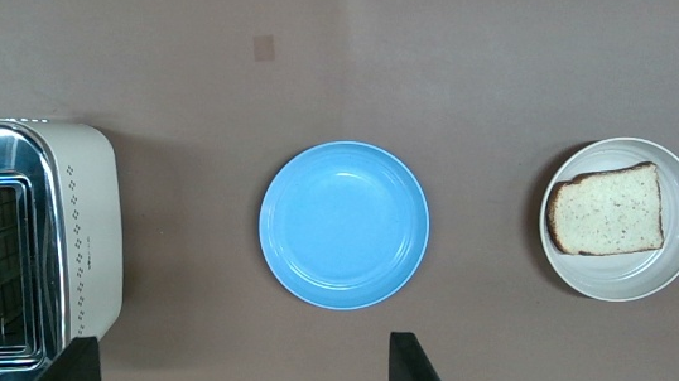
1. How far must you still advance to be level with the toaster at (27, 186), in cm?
23.6 centimeters
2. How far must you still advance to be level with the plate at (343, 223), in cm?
41.6 centimeters
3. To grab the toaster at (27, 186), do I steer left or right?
left
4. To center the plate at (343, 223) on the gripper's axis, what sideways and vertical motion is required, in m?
right: 0.087 meters / down: 0.050 meters
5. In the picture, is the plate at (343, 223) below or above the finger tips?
above
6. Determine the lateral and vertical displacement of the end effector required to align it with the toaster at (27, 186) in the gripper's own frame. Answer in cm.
left: 19.6 centimeters / up: 2.1 centimeters
